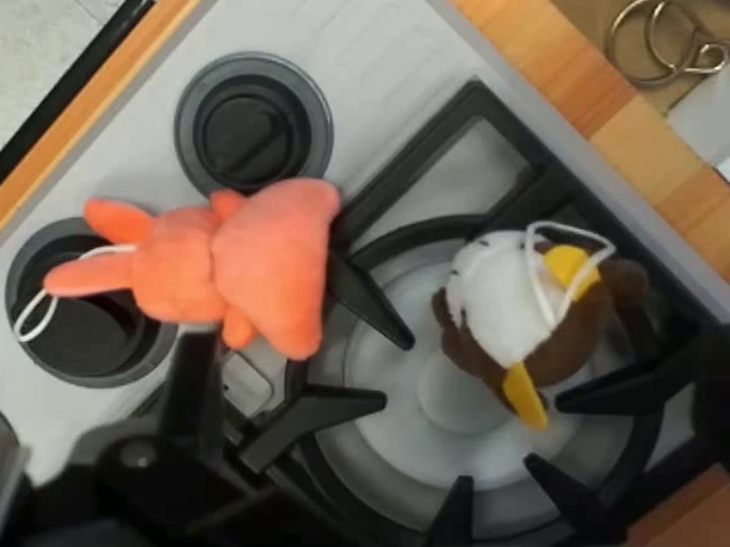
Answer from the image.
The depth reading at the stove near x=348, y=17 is 256 mm.
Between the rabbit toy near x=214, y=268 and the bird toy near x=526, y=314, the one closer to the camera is the bird toy.
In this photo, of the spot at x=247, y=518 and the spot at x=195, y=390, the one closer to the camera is the spot at x=247, y=518.
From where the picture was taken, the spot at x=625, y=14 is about 339 mm away.
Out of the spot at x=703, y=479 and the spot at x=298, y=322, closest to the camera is the spot at x=298, y=322.
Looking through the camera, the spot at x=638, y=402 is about 263 mm away.
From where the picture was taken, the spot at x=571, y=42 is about 267 mm away.
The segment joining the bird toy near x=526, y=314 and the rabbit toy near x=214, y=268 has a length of 89 mm.
